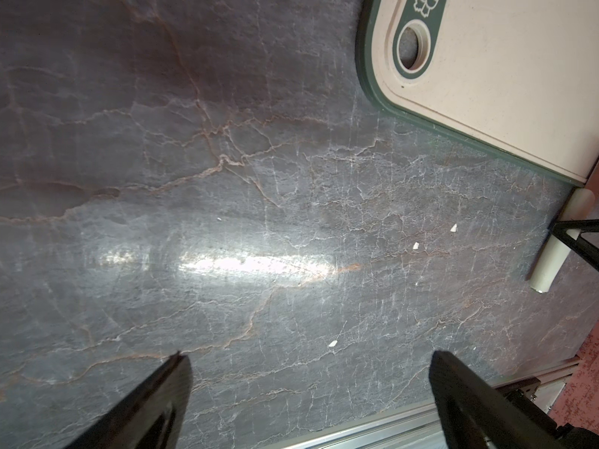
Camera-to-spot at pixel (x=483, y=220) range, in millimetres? 258 millimetres
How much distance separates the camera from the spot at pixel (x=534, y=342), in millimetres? 433 millimetres
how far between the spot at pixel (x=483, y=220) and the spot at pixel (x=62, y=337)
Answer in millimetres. 353 millimetres
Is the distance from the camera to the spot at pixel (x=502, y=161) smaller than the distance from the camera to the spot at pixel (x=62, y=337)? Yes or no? no
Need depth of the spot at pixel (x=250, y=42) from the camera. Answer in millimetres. 133 millimetres
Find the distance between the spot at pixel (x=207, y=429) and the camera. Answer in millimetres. 215 millimetres
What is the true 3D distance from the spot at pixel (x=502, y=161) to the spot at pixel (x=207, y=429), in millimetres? 353 millimetres
